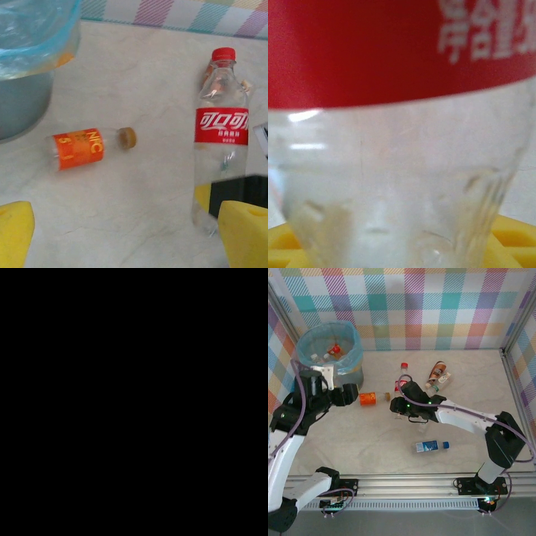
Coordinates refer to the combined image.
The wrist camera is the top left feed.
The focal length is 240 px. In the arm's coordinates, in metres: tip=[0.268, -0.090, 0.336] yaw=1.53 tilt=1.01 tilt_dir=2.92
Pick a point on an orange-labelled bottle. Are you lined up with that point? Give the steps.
Orange-labelled bottle: at (82, 148)
Where the gripper would land if it went straight down: (67, 248)
Gap right in the image ≈ 0.003 m
Gap up in the image ≈ 0.138 m
Image right, in the arm's axes = (cos(yaw), sin(yaw)) = (cos(1.53), sin(1.53)) = (0.041, 0.999)
Image up, in the arm's axes = (-sin(yaw), cos(yaw)) = (-0.999, 0.041)
Move = gap right × image right + gap up × image up = 0.003 × (0.041, 0.999) + 0.138 × (-0.999, 0.041) = (-0.138, 0.009) m
Goal = tip + move = (0.268, -0.090) + (-0.138, 0.009) = (0.130, -0.081) m
Length of the move = √((-0.138)² + 0.009²) = 0.138 m
Lined up (within 0.02 m)? 0.138 ≥ 0.02, so no
